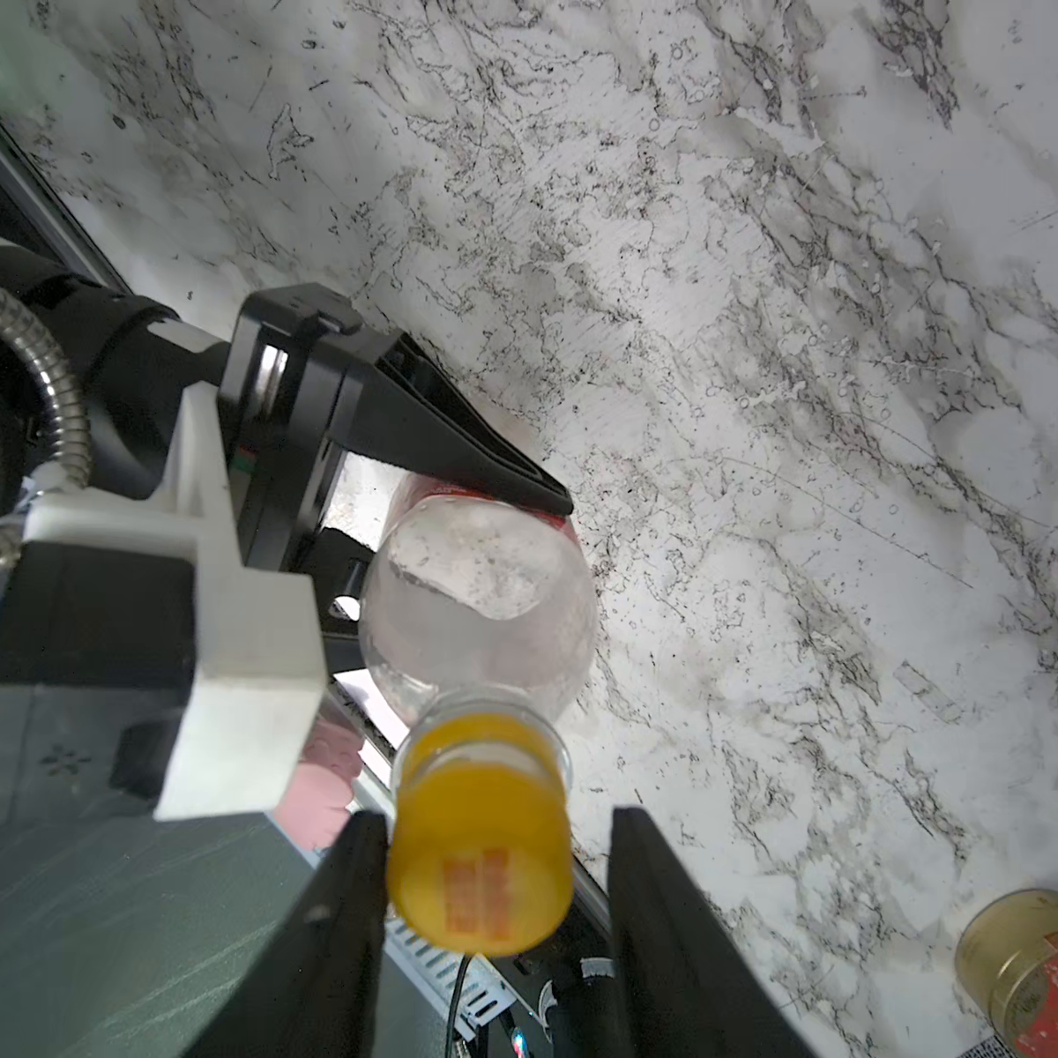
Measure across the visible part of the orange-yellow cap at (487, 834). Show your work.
Real size: about 2.5 cm
Opposite edges: (393, 834), (569, 834)
Size in pixels = 569 - 393 = 176 px
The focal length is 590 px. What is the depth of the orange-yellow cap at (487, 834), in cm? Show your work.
Distance = focal length * real size / size in pixels = 590 * 2.5 / 176 = 8.4 cm
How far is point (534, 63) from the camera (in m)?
0.278
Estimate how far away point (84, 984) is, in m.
0.376
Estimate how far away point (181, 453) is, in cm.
12.7
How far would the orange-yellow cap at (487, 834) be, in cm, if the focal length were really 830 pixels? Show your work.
Distance = focal length * real size / size in pixels = 830 * 2.5 / 176 = 11.8 cm
